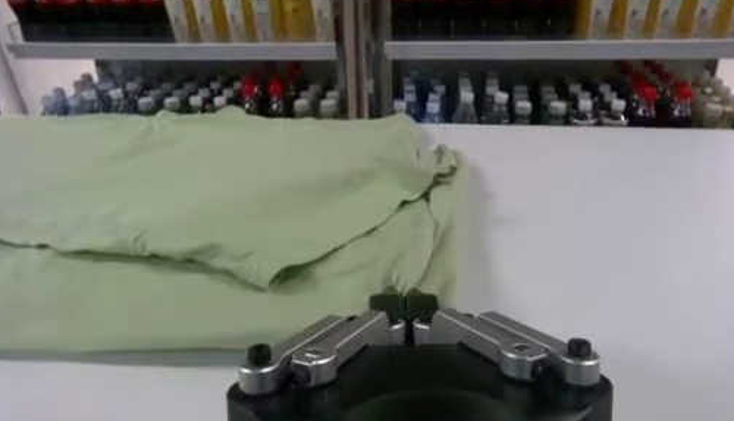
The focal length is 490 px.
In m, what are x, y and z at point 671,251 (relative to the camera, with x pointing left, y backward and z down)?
(-0.182, -0.281, 0.025)

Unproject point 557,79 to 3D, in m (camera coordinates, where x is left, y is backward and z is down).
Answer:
(-0.520, -1.294, -0.357)

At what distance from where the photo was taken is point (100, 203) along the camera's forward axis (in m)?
0.363

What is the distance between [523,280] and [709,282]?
0.102 meters

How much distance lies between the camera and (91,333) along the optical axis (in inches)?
9.79

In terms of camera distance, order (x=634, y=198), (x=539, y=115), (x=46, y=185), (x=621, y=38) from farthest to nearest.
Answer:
(x=539, y=115) > (x=621, y=38) > (x=46, y=185) > (x=634, y=198)

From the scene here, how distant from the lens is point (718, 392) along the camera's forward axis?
20.0 centimetres

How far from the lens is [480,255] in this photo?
288mm

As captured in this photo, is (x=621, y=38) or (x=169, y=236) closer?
(x=169, y=236)

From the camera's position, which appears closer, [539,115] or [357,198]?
[357,198]

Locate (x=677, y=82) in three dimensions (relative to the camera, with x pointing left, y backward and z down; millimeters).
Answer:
(-742, -1112, -305)

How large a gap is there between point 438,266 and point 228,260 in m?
0.122

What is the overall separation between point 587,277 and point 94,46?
1325 millimetres

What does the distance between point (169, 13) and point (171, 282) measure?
1101 mm

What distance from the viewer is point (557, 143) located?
0.418 metres

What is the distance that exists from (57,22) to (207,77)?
38.4cm

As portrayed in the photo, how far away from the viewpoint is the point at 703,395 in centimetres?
19.9

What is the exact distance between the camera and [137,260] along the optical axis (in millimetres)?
300

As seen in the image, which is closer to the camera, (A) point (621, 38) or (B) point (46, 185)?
(B) point (46, 185)

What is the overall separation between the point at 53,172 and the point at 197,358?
0.278 m

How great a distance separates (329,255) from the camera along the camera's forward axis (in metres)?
0.293

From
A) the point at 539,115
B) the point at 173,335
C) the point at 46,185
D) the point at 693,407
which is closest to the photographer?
the point at 693,407

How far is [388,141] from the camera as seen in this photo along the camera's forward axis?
0.431 meters
